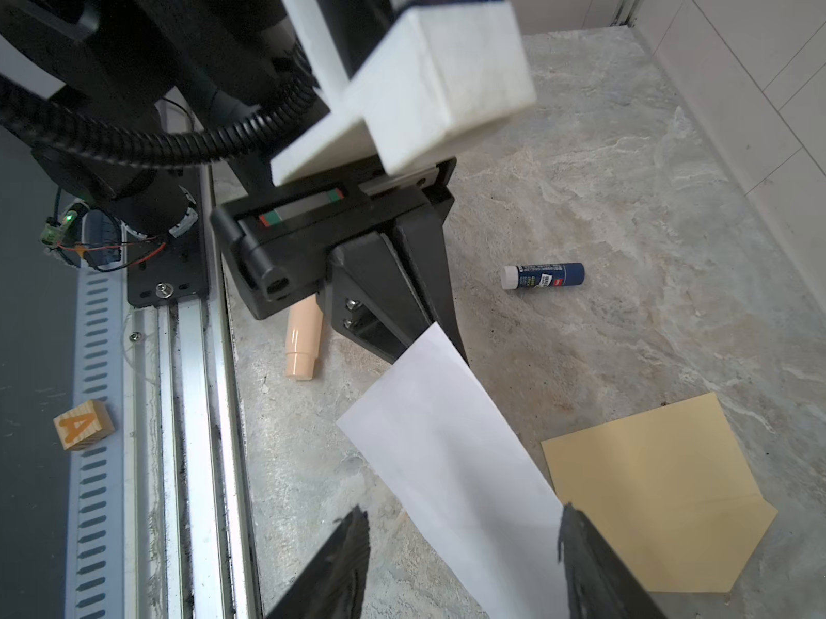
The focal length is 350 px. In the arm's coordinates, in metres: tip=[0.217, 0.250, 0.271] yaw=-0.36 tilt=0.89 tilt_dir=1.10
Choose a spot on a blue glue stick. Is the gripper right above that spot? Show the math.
Blue glue stick: at (534, 276)
Spot straight below the gripper: (441, 521)
Error right in the picture ≈ 0.119 m
Error up in the picture ≈ 0.228 m
Picture right, in the arm's axes = (cos(yaw), sin(yaw)) = (cos(-0.36), sin(-0.36)) = (0.936, -0.352)
Picture up, in the arm's axes = (-sin(yaw), cos(yaw)) = (0.352, 0.936)
Move = error right × picture right + error up × picture up = 0.119 × (0.936, -0.352) + 0.228 × (0.352, 0.936) = (0.192, 0.172) m
Target = tip + move = (0.217, 0.250) + (0.192, 0.172) = (0.409, 0.422) m
Distance to move = √(0.192² + 0.172²) = 0.258 m
Lined up (within 0.02 m)? 0.258 ≥ 0.02, so no
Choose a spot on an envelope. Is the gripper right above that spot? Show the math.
Envelope: at (654, 471)
Spot straight below the gripper: (441, 521)
Error right in the picture ≈ 0.244 m
Error up in the picture ≈ 0.031 m
Picture right, in the arm's axes = (cos(yaw), sin(yaw)) = (cos(-0.36), sin(-0.36)) = (0.936, -0.352)
Picture up, in the arm's axes = (-sin(yaw), cos(yaw)) = (0.352, 0.936)
Move = error right × picture right + error up × picture up = 0.244 × (0.936, -0.352) + 0.031 × (0.352, 0.936) = (0.239, -0.057) m
Target = tip + move = (0.217, 0.250) + (0.239, -0.057) = (0.456, 0.193) m
Distance to move = √(0.239² + (-0.057)²) = 0.246 m
Lined up (within 0.02 m)? 0.246 ≥ 0.02, so no
